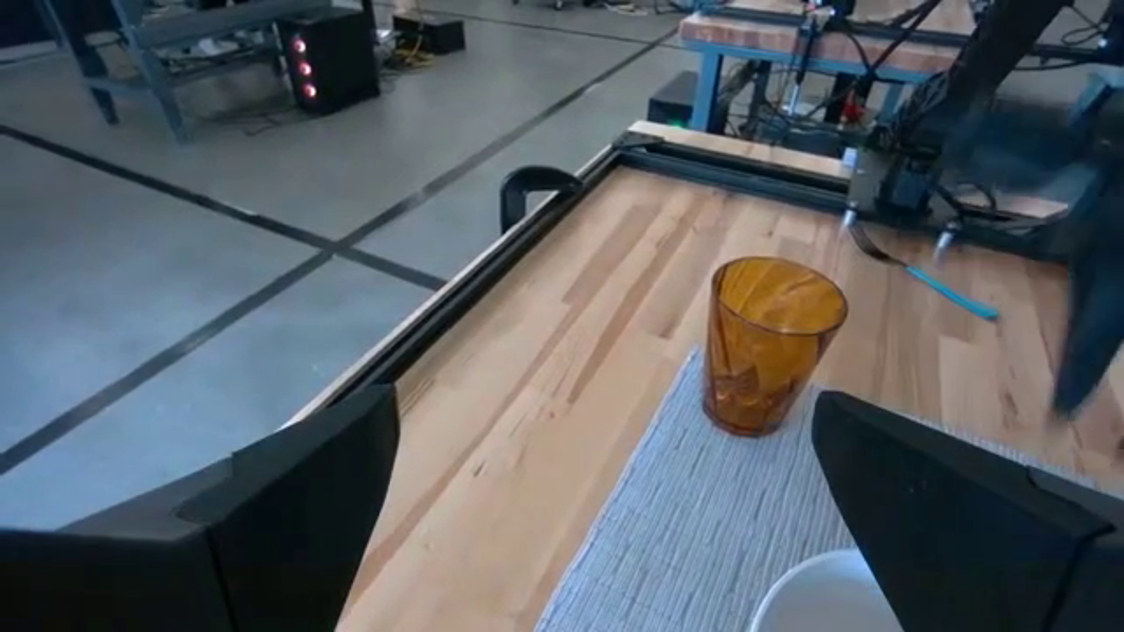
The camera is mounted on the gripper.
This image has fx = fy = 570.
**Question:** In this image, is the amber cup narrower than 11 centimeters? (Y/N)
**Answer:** Y

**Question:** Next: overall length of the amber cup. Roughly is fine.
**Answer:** 13 centimeters

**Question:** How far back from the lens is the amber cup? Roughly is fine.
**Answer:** 44 centimeters

